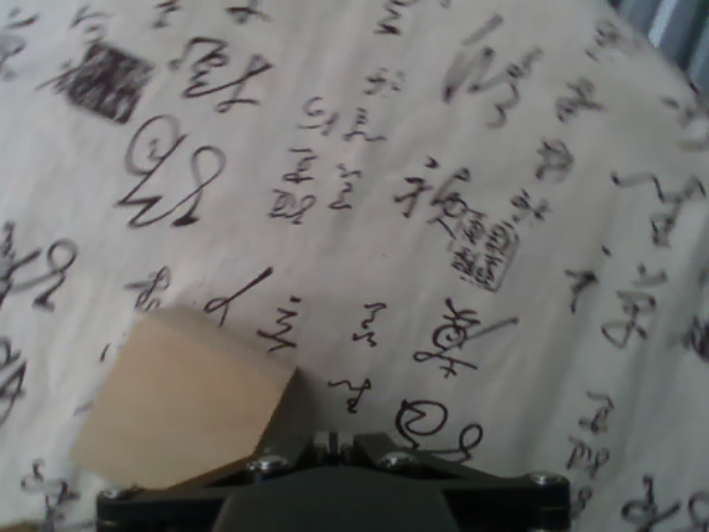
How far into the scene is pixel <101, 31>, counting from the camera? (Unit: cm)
It's 30.8 cm away.
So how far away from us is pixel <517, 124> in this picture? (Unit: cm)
Somewhere near 31.2 cm.
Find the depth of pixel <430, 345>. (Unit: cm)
The camera is 30.9 cm from pixel <430, 345>.
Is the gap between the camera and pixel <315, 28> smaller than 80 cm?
Yes.
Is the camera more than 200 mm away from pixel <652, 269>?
Yes.
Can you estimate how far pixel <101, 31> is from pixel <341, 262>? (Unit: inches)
Just about 6.1 in.
